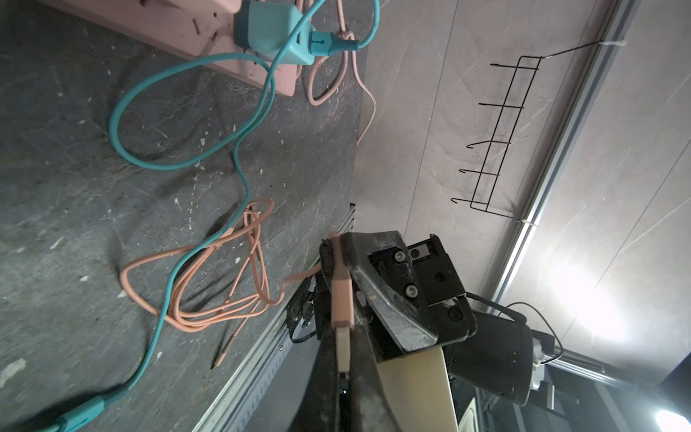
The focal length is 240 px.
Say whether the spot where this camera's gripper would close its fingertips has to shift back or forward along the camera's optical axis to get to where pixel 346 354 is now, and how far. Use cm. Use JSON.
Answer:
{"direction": "back", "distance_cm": 2.0}

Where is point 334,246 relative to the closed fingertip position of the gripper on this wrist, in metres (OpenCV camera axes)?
(-0.004, -0.035, 0.006)

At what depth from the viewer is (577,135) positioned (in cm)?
52.6

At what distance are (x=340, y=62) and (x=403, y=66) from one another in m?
0.26

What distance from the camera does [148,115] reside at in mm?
155

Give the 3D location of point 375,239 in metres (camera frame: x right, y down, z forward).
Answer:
(0.017, 0.017, 0.134)

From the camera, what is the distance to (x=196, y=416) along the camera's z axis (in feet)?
0.87

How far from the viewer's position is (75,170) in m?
0.13

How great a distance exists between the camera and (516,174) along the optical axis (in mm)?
611

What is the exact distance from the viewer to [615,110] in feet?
1.67

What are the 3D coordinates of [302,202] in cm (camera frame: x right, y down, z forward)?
(-7.0, -0.6, 40.6)

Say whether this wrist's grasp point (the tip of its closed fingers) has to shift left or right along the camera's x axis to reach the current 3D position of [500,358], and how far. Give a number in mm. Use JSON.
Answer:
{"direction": "right", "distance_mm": 113}

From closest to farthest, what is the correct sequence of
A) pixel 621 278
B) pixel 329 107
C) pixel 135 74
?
pixel 135 74 < pixel 329 107 < pixel 621 278

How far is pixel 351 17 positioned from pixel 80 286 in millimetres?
496

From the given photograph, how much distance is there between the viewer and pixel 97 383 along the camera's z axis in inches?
6.33

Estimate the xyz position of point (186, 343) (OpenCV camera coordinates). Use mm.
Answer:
(-149, 121, 227)

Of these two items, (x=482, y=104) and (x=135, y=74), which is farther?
(x=482, y=104)

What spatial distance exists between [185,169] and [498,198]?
2.309ft

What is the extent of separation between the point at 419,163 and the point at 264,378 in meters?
0.58

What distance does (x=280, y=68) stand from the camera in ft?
0.74

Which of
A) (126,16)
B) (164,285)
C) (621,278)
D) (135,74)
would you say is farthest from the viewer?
(621,278)

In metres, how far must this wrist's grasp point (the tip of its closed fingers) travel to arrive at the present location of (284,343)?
0.42

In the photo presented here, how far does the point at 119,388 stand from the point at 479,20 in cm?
78.0

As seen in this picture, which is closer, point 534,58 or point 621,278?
point 534,58

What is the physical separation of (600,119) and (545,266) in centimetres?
35.8

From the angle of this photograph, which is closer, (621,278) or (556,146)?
(556,146)

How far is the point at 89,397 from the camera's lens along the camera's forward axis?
0.16 metres
